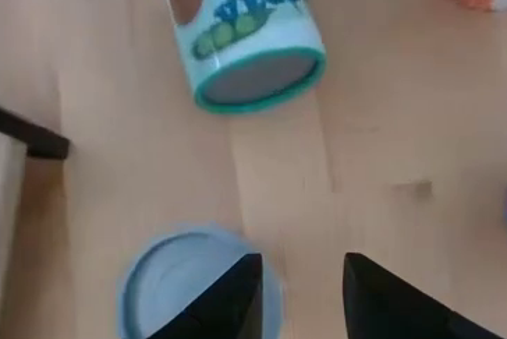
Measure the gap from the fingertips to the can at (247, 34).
Approx. 104 millimeters.
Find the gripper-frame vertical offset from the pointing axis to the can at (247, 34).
Up 53 millimeters.
